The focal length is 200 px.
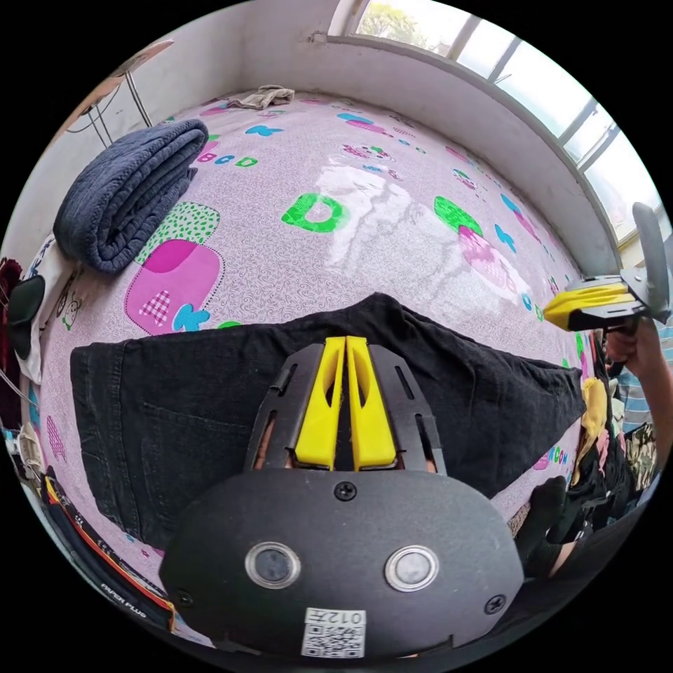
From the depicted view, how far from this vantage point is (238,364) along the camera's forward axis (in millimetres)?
157

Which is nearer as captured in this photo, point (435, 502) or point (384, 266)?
point (435, 502)

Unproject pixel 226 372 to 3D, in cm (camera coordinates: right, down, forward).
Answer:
(-9.7, 2.7, 15.3)

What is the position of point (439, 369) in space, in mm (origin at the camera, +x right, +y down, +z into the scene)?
(110, 30, 196)

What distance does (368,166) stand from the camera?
12.10 inches

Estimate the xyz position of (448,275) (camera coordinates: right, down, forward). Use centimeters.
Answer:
(16.4, -9.8, 25.7)

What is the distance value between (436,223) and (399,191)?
0.09m

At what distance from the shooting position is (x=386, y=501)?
0.04 metres

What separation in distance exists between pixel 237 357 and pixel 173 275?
0.14 metres

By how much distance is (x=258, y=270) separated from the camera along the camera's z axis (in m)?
0.20

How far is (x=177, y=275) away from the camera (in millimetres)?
180

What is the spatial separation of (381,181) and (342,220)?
163mm

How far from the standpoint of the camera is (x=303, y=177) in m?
0.26

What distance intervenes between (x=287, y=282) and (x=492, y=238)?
464mm

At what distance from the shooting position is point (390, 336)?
0.615 feet

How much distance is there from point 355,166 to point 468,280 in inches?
12.04

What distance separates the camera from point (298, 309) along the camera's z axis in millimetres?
197

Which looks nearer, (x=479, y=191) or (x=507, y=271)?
(x=507, y=271)

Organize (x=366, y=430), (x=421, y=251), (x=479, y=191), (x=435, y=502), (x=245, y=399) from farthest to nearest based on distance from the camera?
(x=479, y=191) > (x=421, y=251) > (x=245, y=399) > (x=366, y=430) > (x=435, y=502)

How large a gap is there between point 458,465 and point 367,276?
0.812ft

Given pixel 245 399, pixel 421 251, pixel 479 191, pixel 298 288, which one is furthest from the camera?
pixel 479 191

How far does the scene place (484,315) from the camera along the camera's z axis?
0.25 meters

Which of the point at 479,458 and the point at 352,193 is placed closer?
the point at 479,458
